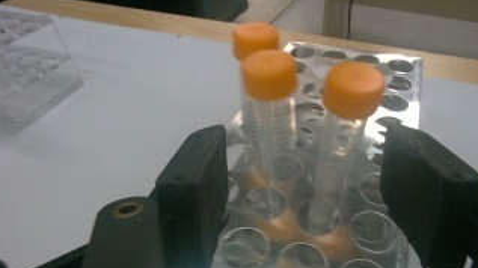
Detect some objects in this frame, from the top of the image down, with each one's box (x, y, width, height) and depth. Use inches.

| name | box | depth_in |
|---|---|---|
| clear tube orange cap | [232, 23, 47, 37] | 5.6 |
| clear tube orange cap | [241, 50, 56, 51] | 4.7 |
| clear tube orange cap | [323, 62, 62, 57] | 4.3 |

